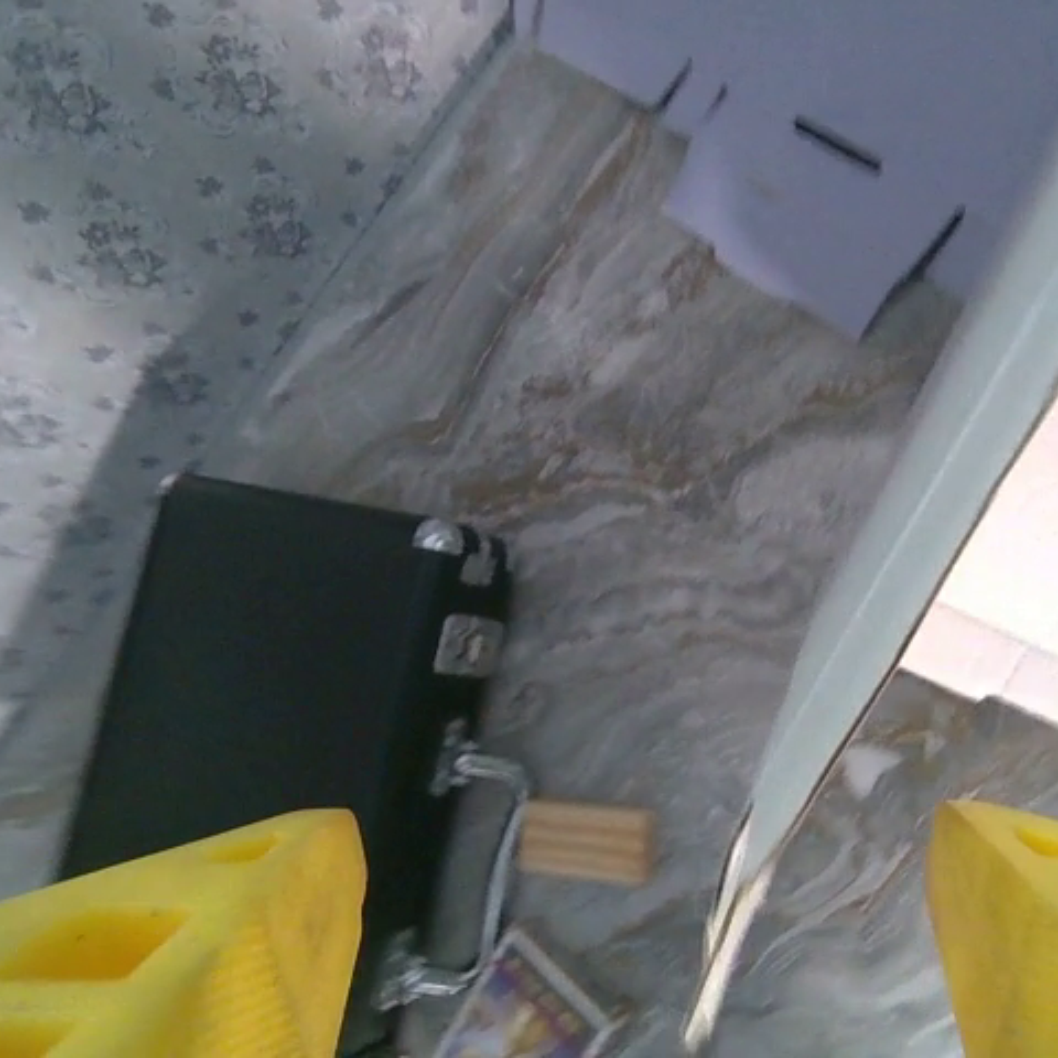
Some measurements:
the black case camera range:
39 cm
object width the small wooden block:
3 cm
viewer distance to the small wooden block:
36 cm
